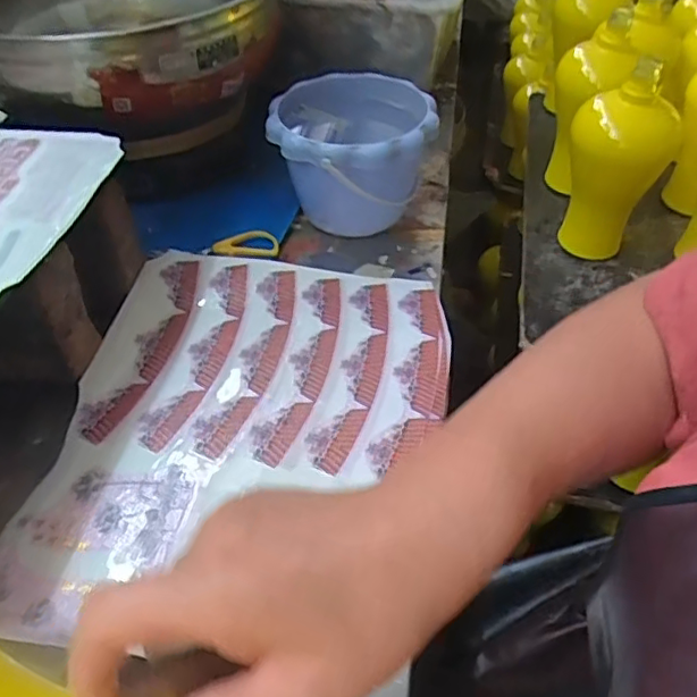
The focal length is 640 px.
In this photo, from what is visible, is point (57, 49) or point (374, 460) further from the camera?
point (57, 49)

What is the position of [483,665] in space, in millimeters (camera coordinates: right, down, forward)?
(77, 182, 370)

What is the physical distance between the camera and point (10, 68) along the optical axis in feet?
1.770

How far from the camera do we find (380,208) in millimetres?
603

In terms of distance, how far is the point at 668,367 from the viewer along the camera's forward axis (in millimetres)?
307

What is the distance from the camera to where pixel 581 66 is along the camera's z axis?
75.9cm

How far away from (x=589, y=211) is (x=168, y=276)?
46.3cm

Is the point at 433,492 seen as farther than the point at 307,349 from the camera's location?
No

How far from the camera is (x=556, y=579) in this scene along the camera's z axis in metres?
0.449

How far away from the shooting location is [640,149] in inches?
25.38

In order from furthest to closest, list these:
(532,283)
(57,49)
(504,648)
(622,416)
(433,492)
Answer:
(532,283), (57,49), (504,648), (622,416), (433,492)

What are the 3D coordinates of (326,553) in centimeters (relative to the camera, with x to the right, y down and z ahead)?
(-0.8, 7.0, 22.0)

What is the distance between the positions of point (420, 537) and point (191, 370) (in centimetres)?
34.1

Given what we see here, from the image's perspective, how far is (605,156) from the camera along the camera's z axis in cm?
65.3

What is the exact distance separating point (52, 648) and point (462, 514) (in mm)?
275

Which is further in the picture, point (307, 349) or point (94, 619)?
point (307, 349)

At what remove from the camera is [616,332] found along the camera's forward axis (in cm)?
32.7

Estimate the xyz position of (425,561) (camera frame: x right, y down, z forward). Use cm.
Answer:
(2.7, 7.5, 22.8)

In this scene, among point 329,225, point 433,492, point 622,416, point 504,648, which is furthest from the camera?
point 329,225

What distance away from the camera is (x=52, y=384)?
50.7cm

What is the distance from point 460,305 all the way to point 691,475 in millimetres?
976

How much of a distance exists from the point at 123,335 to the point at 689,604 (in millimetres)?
464

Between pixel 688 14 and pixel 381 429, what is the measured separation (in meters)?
0.860
